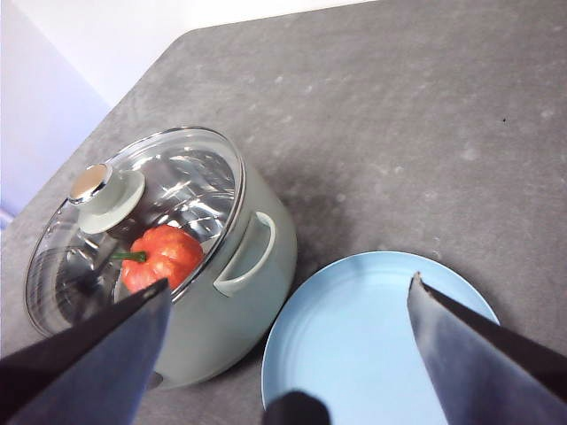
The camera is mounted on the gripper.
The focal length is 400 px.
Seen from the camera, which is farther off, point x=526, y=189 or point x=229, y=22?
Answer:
point x=229, y=22
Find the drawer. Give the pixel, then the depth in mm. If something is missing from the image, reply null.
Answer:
null
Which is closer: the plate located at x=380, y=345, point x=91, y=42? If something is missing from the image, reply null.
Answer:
plate located at x=380, y=345
